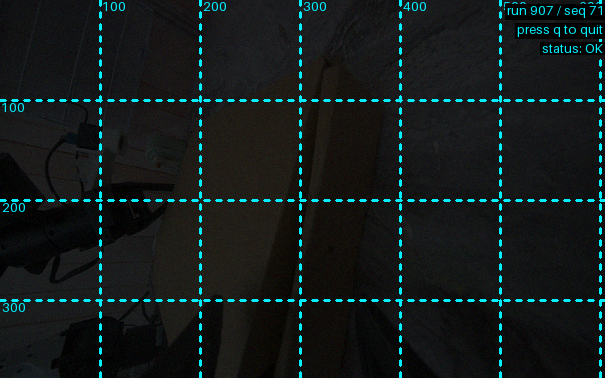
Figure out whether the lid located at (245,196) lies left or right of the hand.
Left
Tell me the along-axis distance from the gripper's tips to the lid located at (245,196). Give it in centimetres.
5.9 cm
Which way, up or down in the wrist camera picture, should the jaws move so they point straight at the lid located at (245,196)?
Up
